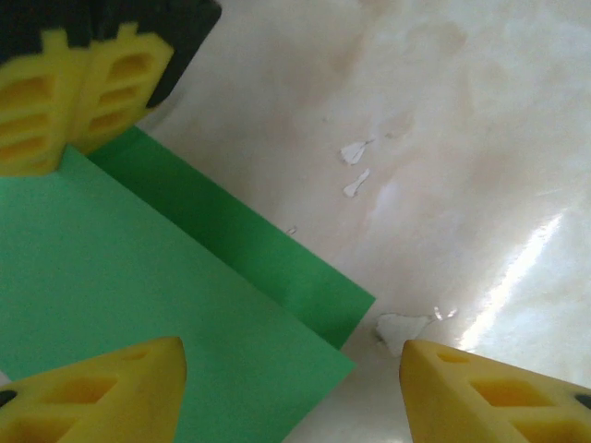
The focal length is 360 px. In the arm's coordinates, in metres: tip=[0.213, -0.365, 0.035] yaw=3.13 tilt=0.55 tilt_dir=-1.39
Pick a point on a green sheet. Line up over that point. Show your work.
Green sheet: pixel (327, 302)
Where the gripper would land: (300, 338)
Gap right in the image ≈ 0.009 m
Gap up in the image ≈ 0.012 m
Image right, in the arm's axes = (cos(yaw), sin(yaw)) = (cos(3.13), sin(3.13)) = (-1.000, 0.012)
Image up, in the arm's axes = (-sin(yaw), cos(yaw)) = (-0.012, -1.000)
Move = gap right × image right + gap up × image up = 0.009 × (-1.000, 0.012) + 0.012 × (-0.012, -1.000) = (-0.009, -0.012) m
New position = tip + move = (0.213, -0.365) + (-0.009, -0.012) = (0.204, -0.377) m
Distance to move = √((-0.009)² + (-0.012)²) = 0.015 m
Lined up before the move (within 0.02 m)? 0.015 < 0.02, so yes
